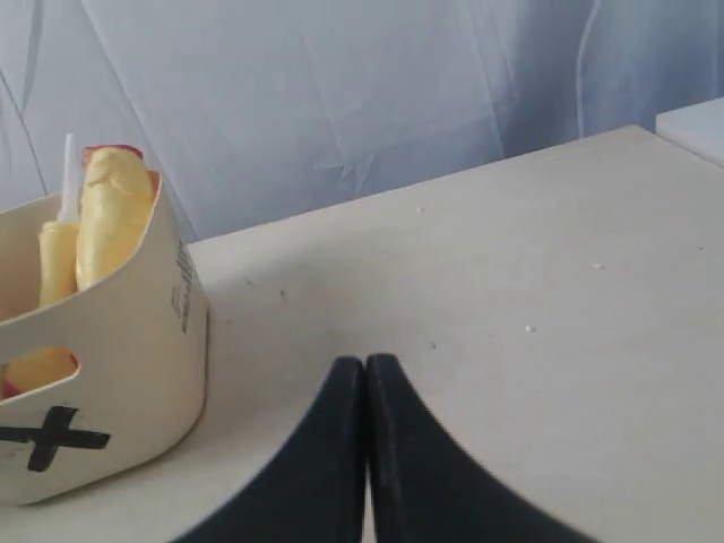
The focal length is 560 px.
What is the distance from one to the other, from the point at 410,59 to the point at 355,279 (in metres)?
0.358

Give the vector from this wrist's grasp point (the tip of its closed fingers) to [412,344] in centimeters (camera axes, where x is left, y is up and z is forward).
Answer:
(-3.8, -4.1, 31.0)

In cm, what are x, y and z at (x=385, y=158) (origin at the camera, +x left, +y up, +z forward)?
(-3.5, 12.8, 80.1)

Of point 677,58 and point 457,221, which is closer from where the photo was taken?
point 457,221

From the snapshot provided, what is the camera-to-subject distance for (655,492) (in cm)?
28.5

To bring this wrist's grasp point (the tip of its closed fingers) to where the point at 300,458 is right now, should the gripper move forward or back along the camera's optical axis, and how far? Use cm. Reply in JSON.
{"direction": "back", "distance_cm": 4.1}

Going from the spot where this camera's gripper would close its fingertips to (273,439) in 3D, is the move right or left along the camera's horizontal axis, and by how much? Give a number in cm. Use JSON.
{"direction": "left", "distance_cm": 6.1}

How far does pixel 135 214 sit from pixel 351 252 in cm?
21.7

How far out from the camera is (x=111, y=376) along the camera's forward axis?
346 mm

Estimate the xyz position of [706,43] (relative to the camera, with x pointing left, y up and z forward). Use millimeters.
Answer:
(-475, 281, 772)

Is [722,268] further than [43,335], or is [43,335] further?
[722,268]

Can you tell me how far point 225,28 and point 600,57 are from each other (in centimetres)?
50.2

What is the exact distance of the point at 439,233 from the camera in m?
0.570

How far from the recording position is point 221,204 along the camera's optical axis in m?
0.824

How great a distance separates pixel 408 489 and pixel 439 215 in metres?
0.543

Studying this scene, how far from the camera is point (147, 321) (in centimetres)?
36.1

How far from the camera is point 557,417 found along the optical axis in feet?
1.113

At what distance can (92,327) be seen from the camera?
325mm

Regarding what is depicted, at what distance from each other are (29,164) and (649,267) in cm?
77.4

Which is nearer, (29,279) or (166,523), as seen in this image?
(166,523)

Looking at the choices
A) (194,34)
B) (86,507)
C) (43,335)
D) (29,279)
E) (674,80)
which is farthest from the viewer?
(674,80)

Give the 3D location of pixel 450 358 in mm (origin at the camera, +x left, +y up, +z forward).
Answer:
(-66, -80, 407)

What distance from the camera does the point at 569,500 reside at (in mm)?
293

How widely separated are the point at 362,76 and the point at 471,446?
542 mm

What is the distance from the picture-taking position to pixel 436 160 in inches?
31.79

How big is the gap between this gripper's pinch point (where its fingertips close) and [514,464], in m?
0.234

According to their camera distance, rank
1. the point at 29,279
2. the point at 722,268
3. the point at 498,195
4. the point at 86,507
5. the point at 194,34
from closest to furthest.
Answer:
1. the point at 86,507
2. the point at 722,268
3. the point at 29,279
4. the point at 498,195
5. the point at 194,34
